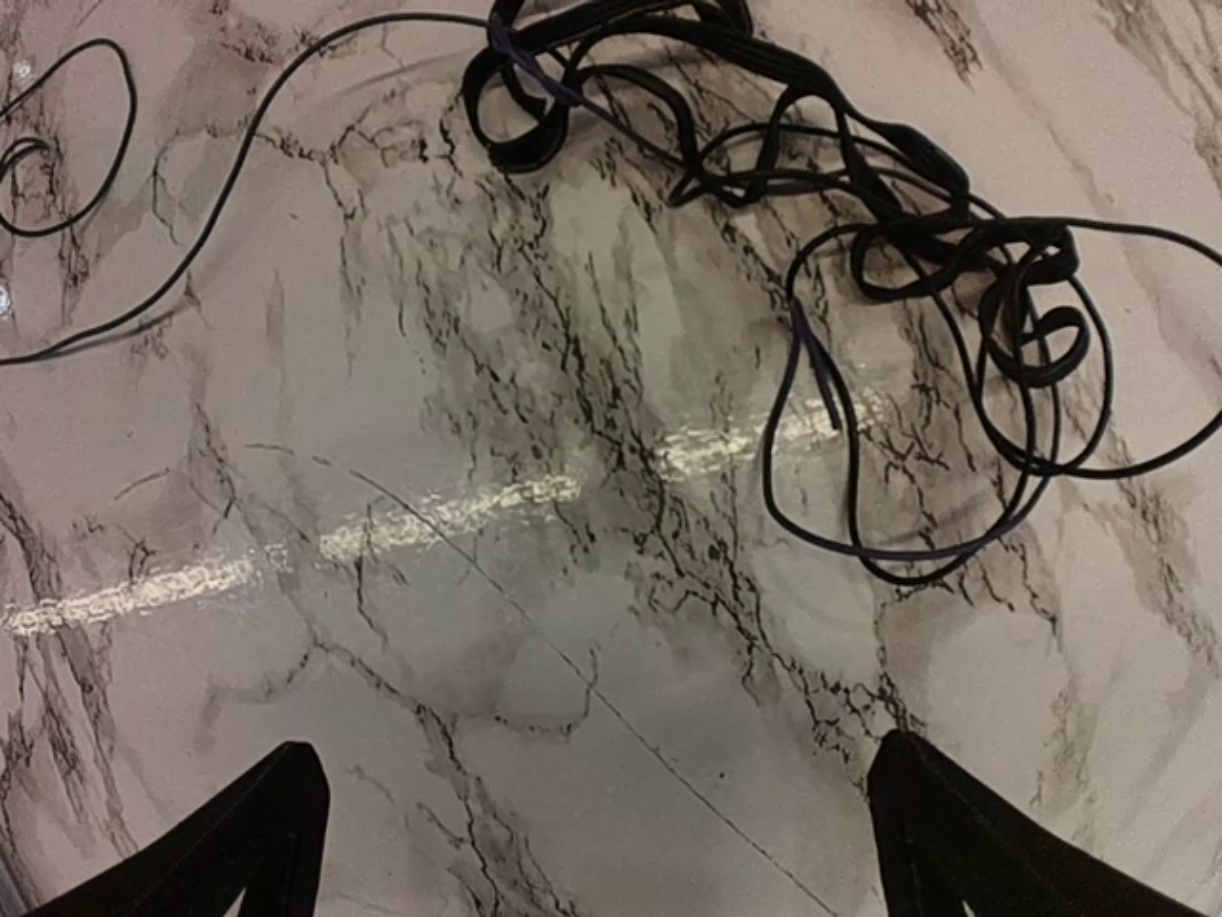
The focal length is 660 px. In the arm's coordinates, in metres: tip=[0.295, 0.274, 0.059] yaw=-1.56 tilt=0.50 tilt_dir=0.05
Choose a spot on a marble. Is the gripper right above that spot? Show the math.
Marble: at (405, 505)
Where the gripper would land: (605, 693)
Error right in the picture ≈ -0.045 m
Error up in the picture ≈ 0.043 m
Picture right, in the arm's axes = (cos(yaw), sin(yaw)) = (cos(-1.56), sin(-1.56)) = (0.011, -1.000)
Picture up, in the arm's axes = (-sin(yaw), cos(yaw)) = (1.000, 0.011)
Move = error right × picture right + error up × picture up = -0.045 × (0.011, -1.000) + 0.043 × (1.000, 0.011) = (0.043, 0.045) m
Target = tip + move = (0.295, 0.274) + (0.043, 0.045) = (0.338, 0.319) m
Distance to move = √(0.043² + 0.045²) = 0.062 m
Lined up (within 0.02 m)? 0.062 ≥ 0.02, so no
